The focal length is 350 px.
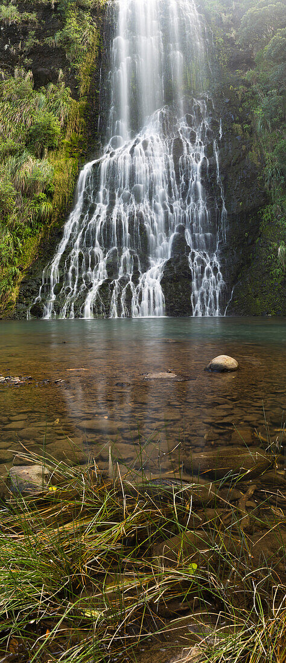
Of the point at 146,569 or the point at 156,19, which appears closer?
the point at 146,569

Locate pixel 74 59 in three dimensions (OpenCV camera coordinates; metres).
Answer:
(-4.43, -17.63, 22.73)

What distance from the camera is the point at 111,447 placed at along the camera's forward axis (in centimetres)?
216

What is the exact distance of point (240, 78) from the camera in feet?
68.8

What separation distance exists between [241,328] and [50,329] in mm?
5784

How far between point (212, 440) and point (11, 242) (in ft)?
56.1

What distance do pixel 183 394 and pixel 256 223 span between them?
1624 cm

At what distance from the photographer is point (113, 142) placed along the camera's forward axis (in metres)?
21.2

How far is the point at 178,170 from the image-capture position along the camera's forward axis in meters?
18.8

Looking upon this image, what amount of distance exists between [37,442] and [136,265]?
15255 millimetres

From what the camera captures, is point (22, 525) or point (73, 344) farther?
point (73, 344)

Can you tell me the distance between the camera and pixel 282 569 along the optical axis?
1.17m

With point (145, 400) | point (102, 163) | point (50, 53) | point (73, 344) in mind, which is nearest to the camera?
point (145, 400)

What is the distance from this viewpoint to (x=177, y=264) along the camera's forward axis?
17.0 metres

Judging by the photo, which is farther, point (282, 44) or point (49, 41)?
point (49, 41)

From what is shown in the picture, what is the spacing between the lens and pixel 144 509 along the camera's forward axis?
4.78 ft

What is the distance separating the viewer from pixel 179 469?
183 cm

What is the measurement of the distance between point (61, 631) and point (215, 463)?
3.95 feet

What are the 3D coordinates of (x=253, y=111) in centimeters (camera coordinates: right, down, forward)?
(605, -1202, 1920)

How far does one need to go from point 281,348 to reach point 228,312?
1035cm

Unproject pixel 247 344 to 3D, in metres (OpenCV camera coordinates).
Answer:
(2.11, 0.26, 7.08)

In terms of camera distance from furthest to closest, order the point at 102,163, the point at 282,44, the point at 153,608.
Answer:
the point at 102,163 > the point at 282,44 > the point at 153,608

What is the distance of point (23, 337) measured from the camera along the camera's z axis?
8766mm
